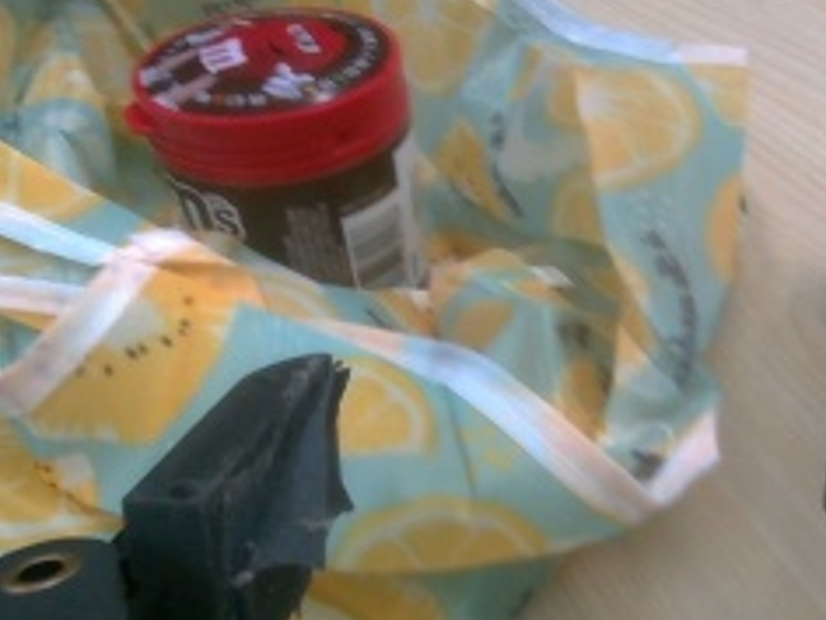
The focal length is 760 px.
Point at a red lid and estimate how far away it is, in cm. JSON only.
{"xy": [274, 99], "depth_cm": 16.8}
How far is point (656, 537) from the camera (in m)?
0.177
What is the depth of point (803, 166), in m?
0.285
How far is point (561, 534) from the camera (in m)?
0.122
